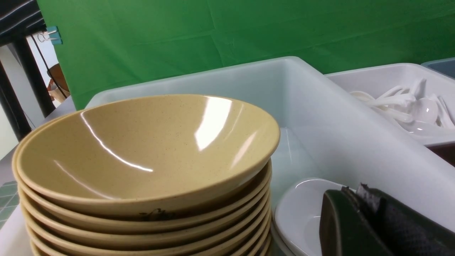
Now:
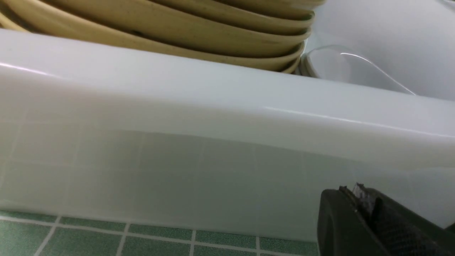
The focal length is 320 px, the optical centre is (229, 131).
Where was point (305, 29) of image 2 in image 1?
[262, 207]
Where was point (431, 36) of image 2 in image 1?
[370, 141]
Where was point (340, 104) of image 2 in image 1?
out of view
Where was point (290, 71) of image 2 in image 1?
[263, 237]
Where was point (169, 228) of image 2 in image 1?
out of view
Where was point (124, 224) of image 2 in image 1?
out of view
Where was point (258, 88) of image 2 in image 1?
out of view
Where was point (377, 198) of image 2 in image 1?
on the gripper
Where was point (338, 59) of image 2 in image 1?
[305, 187]
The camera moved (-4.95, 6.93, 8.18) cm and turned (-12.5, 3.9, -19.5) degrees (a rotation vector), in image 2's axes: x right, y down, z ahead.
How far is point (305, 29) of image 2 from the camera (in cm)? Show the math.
Match in image 1: (262, 207)
Lens distortion: small
With the camera's turn undone = (262, 207) rotated by (12.5, -3.9, 19.5) degrees = (225, 140)
Disparity in y = 140 - 29 = 111 px
Pixels from centre = 140 - 131 = 9 px
Depth = (focal length · move down - pixels from centre · move ahead) / disparity = (320 · 6.93 - 9 · 8.18) / 111 = (2217.6 - 73.62) / 111 = 2143.98 / 111 = 19.3 cm
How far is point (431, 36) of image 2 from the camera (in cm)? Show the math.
Match in image 1: (370, 141)
Lens distortion: small
With the camera's turn undone = (370, 141) rotated by (12.5, -3.9, 19.5) degrees = (346, 115)
Disparity in x = 346 - 431 = -85 px
Pixels from centre = 346 - 229 = 117 px
Depth = (focal length · move right - pixels from centre · move ahead) / disparity = (320 · (-4.95) - 117 · 8.18) / (-85) = (-1584 - 957.06) / (-85) = -2541.06 / (-85) = 29.9 cm
